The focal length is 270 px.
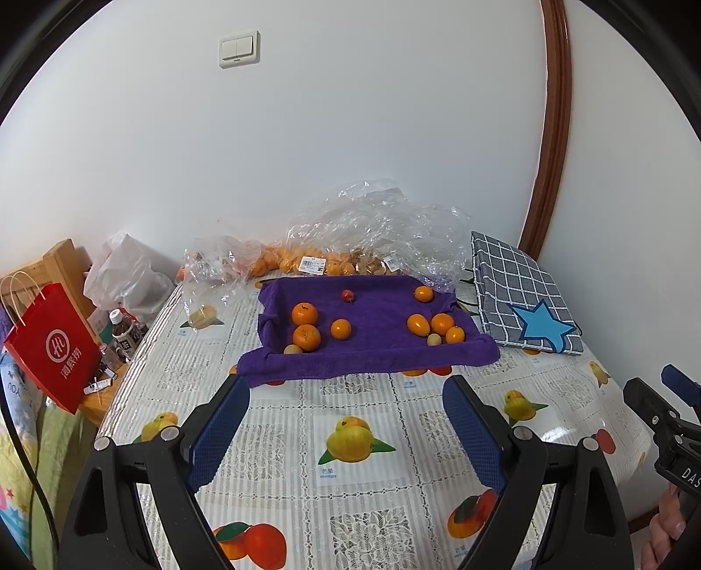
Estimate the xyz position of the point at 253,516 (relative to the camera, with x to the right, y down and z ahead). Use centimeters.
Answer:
(-9.3, 21.4, 19.8)

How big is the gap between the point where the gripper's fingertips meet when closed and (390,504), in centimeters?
19.7

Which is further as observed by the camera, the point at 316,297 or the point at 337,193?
the point at 337,193

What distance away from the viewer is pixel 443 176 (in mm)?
581

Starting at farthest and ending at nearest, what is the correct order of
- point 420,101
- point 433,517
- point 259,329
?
point 420,101
point 259,329
point 433,517

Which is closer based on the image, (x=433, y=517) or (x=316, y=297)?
(x=433, y=517)

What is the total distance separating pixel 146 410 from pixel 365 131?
65.6 centimetres

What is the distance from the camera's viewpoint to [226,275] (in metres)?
0.496

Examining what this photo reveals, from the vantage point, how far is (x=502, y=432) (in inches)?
2.73

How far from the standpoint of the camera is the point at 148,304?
0.549 metres

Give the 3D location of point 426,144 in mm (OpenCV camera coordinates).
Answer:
(189, -374, 529)

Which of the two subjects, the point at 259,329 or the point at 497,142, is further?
the point at 497,142

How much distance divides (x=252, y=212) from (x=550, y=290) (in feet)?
2.427

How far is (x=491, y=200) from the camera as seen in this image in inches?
24.50

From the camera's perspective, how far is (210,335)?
16.32 inches

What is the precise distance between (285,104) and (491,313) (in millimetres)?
604

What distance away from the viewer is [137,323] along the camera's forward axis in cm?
52.1

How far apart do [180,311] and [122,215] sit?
40.5 cm

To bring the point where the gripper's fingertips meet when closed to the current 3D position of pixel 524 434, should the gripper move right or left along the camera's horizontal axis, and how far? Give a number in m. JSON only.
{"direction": "right", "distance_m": 0.059}

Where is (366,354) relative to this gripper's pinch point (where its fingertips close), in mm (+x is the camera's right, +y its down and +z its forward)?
(27, 32, 225)

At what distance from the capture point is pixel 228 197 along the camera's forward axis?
56.4 cm

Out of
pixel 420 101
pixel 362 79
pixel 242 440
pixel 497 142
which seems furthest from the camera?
pixel 497 142

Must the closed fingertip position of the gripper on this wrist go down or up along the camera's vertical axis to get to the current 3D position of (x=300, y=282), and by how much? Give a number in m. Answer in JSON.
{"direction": "up", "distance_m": 0.077}

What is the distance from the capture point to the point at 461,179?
1.928 feet

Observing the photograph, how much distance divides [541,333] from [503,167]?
0.447m

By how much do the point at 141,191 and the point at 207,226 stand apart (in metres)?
0.227

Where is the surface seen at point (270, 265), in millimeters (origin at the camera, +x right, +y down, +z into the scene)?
(-172, -90, 597)
